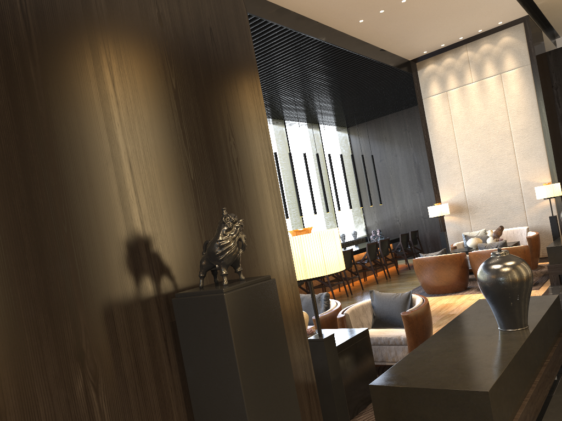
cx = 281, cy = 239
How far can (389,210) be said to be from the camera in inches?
525

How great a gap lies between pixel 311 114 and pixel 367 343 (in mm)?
8555

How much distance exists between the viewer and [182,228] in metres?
1.68

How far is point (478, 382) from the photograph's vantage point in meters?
2.18

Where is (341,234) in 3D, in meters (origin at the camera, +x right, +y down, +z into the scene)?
(1.62, -0.13, 13.07)

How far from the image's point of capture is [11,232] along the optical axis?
48.9 inches

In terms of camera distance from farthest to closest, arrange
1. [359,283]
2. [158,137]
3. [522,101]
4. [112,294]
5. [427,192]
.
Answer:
[427,192] > [359,283] > [522,101] > [158,137] > [112,294]

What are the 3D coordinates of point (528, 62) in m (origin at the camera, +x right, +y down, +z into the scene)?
(4.20, -3.01, 8.24)

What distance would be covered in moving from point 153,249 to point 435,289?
635 cm

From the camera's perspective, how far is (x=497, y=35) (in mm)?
8478

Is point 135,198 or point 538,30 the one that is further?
point 538,30

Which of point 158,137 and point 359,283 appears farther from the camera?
point 359,283

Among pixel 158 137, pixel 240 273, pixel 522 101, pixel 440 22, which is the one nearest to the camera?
pixel 240 273

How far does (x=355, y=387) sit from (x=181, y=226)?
7.28 feet

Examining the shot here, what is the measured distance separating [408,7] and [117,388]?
279 inches

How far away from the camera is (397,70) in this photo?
9116mm

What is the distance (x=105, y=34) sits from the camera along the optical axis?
155cm

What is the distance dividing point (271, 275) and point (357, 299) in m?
6.38

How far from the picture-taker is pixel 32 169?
4.28 feet

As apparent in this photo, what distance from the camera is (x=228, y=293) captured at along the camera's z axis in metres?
1.41

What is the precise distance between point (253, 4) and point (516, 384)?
5.05 meters

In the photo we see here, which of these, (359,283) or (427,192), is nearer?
(359,283)

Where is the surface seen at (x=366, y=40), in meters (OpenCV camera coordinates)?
(1.41, -3.25, 7.96)
